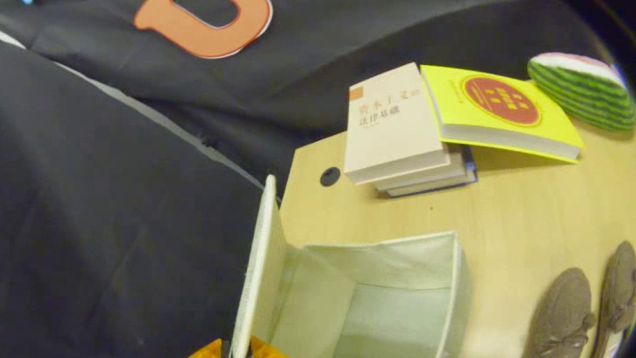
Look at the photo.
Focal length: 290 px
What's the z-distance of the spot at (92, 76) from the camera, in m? 0.728 meters or so.
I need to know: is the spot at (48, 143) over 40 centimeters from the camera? yes
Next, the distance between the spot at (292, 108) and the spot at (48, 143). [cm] Close to 73.1 centimeters.
